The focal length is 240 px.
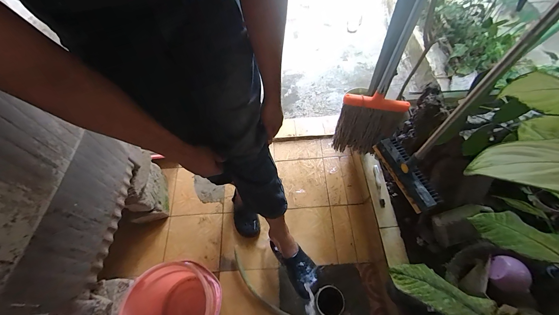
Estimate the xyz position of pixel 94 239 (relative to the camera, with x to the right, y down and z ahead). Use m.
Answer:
(-0.496, 0.220, 0.651)

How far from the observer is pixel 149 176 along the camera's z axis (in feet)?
3.36

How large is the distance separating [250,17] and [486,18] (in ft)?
4.96

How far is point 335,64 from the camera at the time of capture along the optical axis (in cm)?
168.1

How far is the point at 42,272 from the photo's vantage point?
20.37 inches

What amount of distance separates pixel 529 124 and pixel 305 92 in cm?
118.2

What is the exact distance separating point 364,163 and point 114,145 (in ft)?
3.15

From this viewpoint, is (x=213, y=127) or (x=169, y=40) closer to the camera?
(x=169, y=40)

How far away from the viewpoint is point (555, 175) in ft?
0.61

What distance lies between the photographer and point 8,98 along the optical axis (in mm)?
465

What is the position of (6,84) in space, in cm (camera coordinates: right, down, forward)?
(-31.2, -8.3, 27.7)

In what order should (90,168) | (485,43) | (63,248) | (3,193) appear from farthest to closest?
(485,43)
(90,168)
(63,248)
(3,193)

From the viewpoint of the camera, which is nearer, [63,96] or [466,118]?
[63,96]

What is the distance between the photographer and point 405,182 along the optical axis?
64.3 cm

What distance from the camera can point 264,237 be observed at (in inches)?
41.46

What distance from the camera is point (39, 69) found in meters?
0.29

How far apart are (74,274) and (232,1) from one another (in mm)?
730

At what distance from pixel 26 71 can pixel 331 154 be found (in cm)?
110.4

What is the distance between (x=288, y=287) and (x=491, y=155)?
0.91 metres

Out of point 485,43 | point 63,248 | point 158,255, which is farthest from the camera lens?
point 485,43

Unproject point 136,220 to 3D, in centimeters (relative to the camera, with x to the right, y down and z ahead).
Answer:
(-60.5, 26.7, 102.6)

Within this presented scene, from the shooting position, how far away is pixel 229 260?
1021mm

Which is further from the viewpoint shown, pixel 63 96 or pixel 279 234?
pixel 279 234
